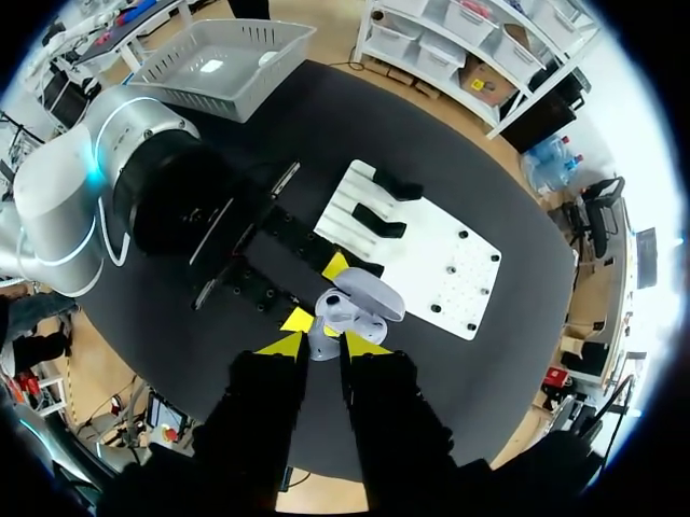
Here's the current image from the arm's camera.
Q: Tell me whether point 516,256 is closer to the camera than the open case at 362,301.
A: Nope
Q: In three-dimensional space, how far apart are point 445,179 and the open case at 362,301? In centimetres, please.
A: 29.7
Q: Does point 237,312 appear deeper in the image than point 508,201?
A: Nope
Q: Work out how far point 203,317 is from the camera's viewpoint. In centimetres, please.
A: 26.6
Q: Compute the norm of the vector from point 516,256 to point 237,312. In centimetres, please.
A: 48.0
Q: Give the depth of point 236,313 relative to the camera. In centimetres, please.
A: 27.2
